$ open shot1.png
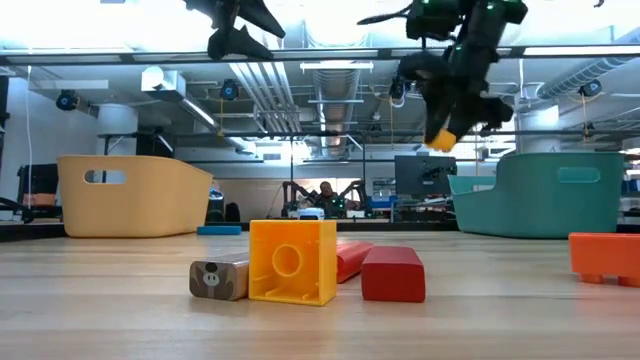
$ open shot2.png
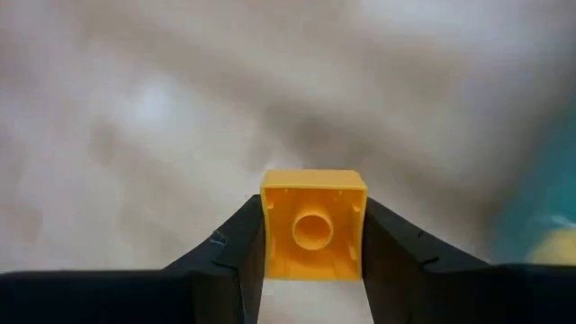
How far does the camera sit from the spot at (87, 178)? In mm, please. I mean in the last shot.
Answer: 299
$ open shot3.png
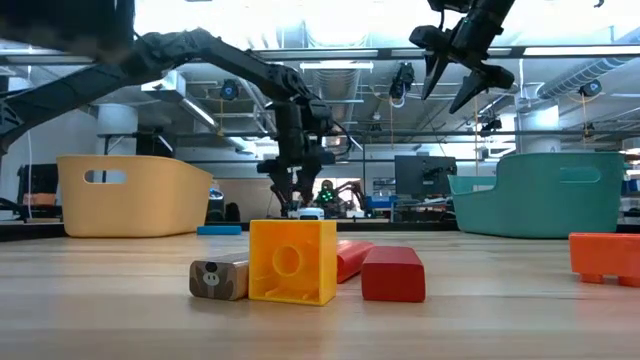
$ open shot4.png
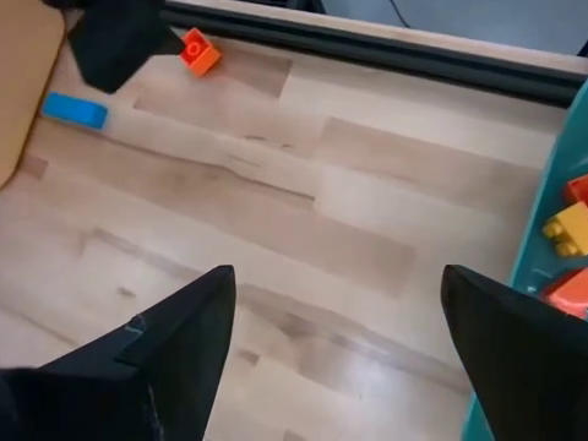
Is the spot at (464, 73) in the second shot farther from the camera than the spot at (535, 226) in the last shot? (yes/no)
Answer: No.
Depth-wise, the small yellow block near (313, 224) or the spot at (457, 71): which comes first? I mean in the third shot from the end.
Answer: small yellow block near (313, 224)
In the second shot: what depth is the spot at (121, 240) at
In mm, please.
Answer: 291
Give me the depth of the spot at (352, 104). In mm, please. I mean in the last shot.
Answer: 355
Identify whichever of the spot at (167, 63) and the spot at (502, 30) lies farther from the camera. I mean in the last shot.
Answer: spot at (502, 30)
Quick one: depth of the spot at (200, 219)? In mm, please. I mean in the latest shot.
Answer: 388
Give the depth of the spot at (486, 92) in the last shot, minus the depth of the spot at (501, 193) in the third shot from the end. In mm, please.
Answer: 106
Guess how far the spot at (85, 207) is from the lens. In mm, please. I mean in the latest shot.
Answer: 437
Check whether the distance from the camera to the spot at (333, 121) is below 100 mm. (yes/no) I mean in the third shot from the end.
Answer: No.
